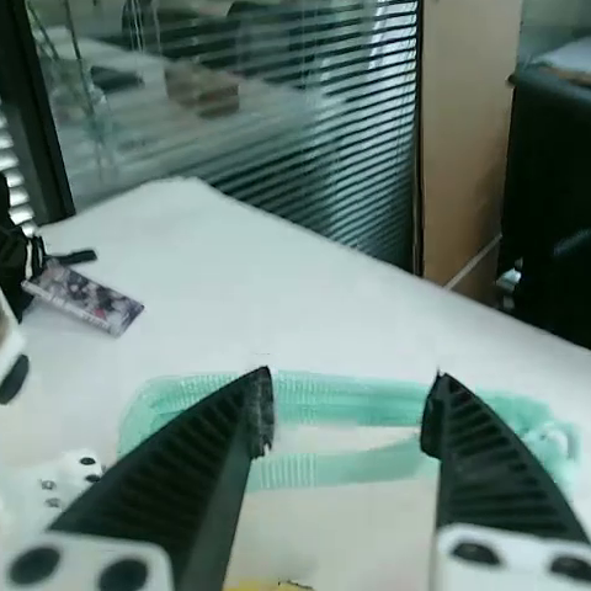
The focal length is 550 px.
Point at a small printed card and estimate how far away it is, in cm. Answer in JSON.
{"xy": [90, 299], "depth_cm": 52.0}
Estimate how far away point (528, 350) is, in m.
0.49
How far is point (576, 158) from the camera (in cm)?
51.9
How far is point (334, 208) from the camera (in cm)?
109.9
